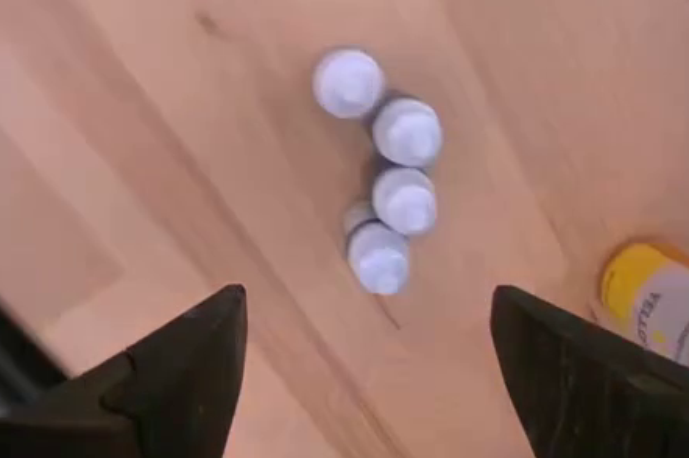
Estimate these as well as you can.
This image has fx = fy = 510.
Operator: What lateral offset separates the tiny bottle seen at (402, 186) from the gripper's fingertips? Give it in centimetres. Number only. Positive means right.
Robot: 0.8
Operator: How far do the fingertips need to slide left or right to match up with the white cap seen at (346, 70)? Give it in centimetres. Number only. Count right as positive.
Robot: -0.7
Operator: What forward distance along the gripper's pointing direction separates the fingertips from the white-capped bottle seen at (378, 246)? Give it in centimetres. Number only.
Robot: 3.7
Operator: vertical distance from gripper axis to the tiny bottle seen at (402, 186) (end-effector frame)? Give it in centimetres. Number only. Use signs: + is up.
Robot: 1.8
